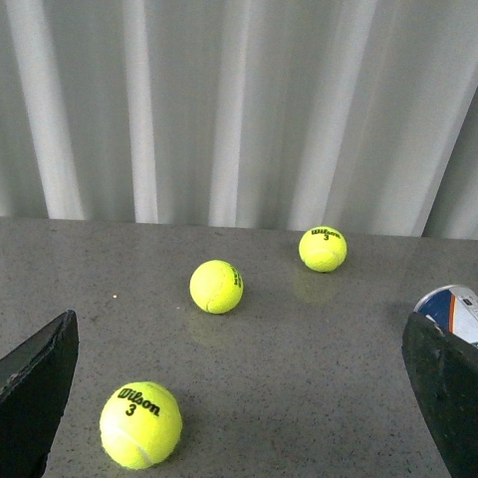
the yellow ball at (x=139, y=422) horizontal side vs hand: left
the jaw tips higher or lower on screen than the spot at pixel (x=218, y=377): higher
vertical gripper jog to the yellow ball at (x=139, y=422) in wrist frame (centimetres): down: 21
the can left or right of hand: right
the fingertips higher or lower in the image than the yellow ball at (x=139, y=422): higher
